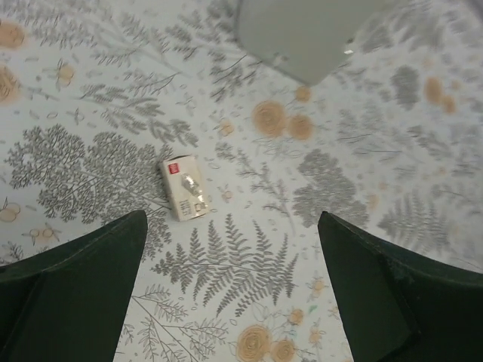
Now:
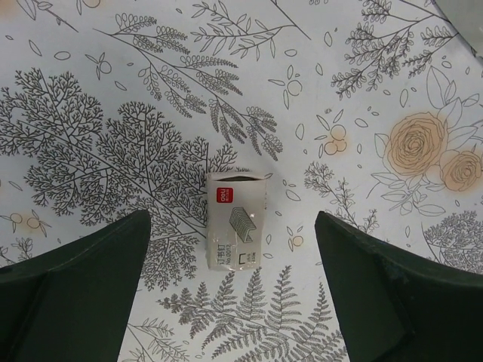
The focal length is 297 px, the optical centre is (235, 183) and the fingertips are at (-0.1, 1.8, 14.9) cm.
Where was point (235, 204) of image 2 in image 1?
[182, 172]
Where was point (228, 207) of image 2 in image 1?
[178, 175]
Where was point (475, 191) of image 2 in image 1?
[312, 137]
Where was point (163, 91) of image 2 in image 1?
[118, 122]
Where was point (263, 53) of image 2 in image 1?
[168, 90]
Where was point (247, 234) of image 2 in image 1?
[195, 190]
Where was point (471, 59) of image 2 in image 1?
[274, 70]
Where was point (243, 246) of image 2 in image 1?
[195, 198]
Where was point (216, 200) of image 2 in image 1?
[170, 173]
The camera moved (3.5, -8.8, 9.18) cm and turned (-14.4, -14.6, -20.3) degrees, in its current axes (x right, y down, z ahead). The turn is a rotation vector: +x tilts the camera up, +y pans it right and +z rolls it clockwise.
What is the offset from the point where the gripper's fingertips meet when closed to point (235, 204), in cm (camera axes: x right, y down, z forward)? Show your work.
Same point in image 1: (182, 172)
Lens distortion: small
With the camera's turn undone = (182, 172) rotated by (14.4, 14.6, 20.3) degrees = (277, 92)
Disparity in y = 92 - 204 = -112 px
Pixels from centre = 92 - 183 = -91 px
Depth = (focal length × move down - pixels from centre × move ahead) / disparity = (297 × (-8.8) - (-91) × 9.18) / (-112) = (-2613.6 - (-835.38)) / (-112) = -1778.22 / (-112) = 15.9 cm
Right of the camera = (x - centre x) × depth / focal length = (235 - 235) × 15.9 / 297 = 0.0 cm
Down from the camera = (y - centre y) × depth / focal length = (204 - 183) × 15.9 / 297 = 1.1 cm
Offset = (right, down, depth) - fingertips = (0.0, 1.1, 15.9) - (-0.1, 1.8, 14.9) = (0.1, -0.7, 1.0) cm
If I closed now, would that point be between the fingertips? maybe
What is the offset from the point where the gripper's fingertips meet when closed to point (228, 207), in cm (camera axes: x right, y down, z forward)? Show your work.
Same point in image 1: (178, 175)
Lens distortion: small
With the camera's turn undone = (178, 175) rotated by (14.4, 14.6, 20.3) degrees = (272, 93)
Disparity in y = 93 - 207 = -114 px
Pixels from centre = 93 - 183 = -90 px
Depth = (focal length × move down - pixels from centre × move ahead) / disparity = (297 × (-8.8) - (-90) × 9.18) / (-114) = (-2613.6 - (-826.2)) / (-114) = -1787.4 / (-114) = 15.7 cm
Right of the camera = (x - centre x) × depth / focal length = (228 - 235) × 15.7 / 297 = -0.4 cm
Down from the camera = (y - centre y) × depth / focal length = (207 - 183) × 15.7 / 297 = 1.3 cm
Offset = (right, down, depth) - fingertips = (-0.4, 1.3, 15.7) - (-0.1, 1.8, 14.9) = (-0.3, -0.5, 0.8) cm
If I closed now, would that point be between the fingertips? maybe
